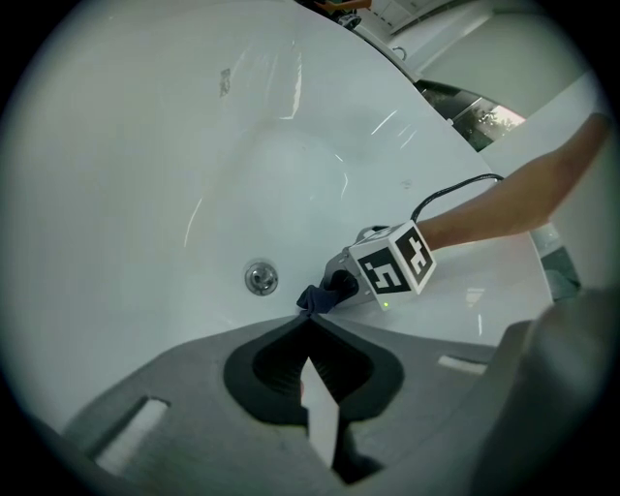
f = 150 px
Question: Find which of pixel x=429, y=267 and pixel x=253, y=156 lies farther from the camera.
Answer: pixel x=253, y=156

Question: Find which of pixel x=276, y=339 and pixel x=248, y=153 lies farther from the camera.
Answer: pixel x=248, y=153

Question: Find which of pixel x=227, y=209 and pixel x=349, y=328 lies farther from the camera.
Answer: pixel x=227, y=209

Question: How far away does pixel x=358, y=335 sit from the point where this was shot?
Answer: 7.2 centimeters

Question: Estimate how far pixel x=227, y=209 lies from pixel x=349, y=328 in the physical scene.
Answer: 31.2 centimeters

